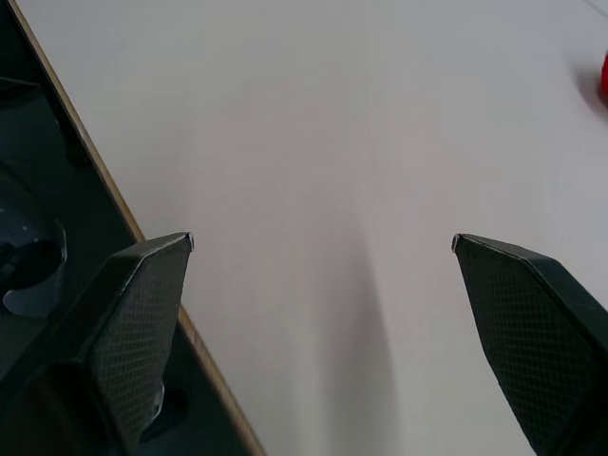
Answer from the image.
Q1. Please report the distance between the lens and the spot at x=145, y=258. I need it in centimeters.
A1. 7.1

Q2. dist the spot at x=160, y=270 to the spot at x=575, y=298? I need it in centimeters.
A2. 7.7

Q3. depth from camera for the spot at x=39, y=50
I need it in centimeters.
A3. 18.4

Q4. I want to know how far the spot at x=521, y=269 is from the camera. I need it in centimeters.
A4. 7.2

